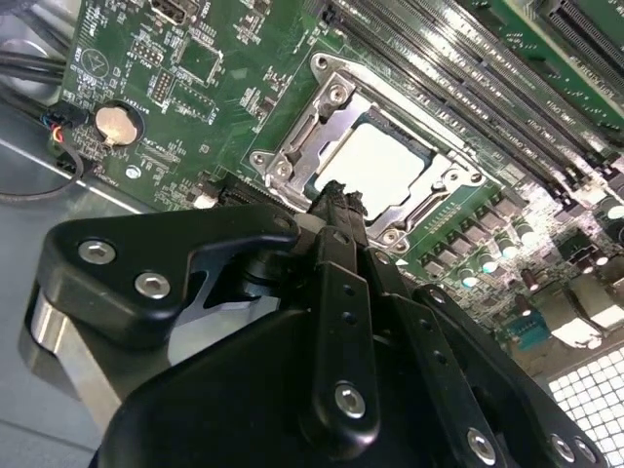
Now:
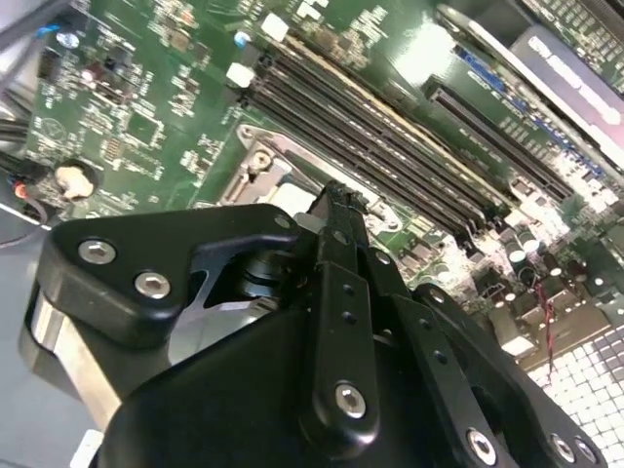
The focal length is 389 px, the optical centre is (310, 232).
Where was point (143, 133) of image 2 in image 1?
[199, 65]
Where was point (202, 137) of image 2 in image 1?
[267, 71]
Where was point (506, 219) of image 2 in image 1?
[615, 165]
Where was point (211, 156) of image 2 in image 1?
[276, 94]
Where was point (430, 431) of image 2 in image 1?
on the gripper
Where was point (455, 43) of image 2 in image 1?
out of view
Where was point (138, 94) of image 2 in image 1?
[198, 15]
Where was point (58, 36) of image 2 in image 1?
out of view
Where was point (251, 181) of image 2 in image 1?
[321, 123]
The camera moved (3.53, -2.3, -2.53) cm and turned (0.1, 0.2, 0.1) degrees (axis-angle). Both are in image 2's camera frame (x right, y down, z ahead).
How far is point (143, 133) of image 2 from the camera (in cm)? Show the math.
Match in image 1: (199, 65)
Lens distortion: small
With the camera's turn undone = (199, 65) rotated by (-0.1, -0.2, -0.1) degrees = (197, 66)
Disparity in y = 66 - 133 = -67 px
Pixels from centre = 66 - 232 = -166 px
Depth = (focal length · move down - pixels from centre · move ahead) / disparity = (389 · (-2.3) - (-166) · (-2.53)) / (-67) = (-894.7 - 419.98) / (-67) = -1314.68 / (-67) = 19.6 cm
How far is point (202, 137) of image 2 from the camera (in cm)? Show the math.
Match in image 1: (267, 71)
Lens distortion: small
With the camera's turn undone = (267, 71) rotated by (-0.1, -0.2, -0.1) degrees = (265, 72)
Disparity in y = 72 - 137 = -65 px
Pixels from centre = 72 - 232 = -160 px
Depth = (focal length · move down - pixels from centre · move ahead) / disparity = (389 · (-2.3) - (-160) · (-2.53)) / (-65) = (-894.7 - 404.8) / (-65) = -1299.5 / (-65) = 20.0 cm
